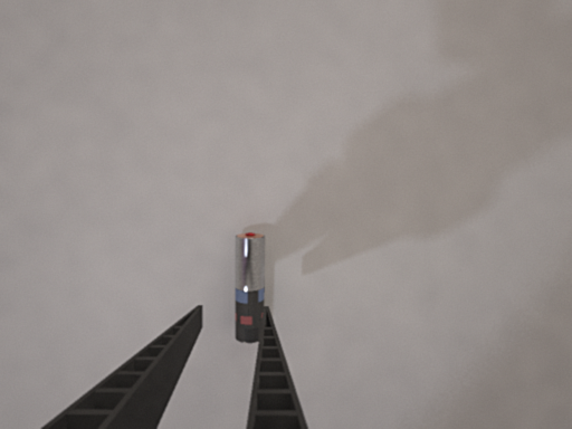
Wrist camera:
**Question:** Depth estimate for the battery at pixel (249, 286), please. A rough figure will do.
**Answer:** 0.19 metres

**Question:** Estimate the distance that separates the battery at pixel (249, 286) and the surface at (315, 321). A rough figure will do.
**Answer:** 0.06 metres

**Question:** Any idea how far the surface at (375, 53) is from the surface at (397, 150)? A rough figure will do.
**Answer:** 0.06 metres

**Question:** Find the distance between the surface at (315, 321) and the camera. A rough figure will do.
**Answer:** 0.21 metres

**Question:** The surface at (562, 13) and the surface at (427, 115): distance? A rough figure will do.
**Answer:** 0.10 metres

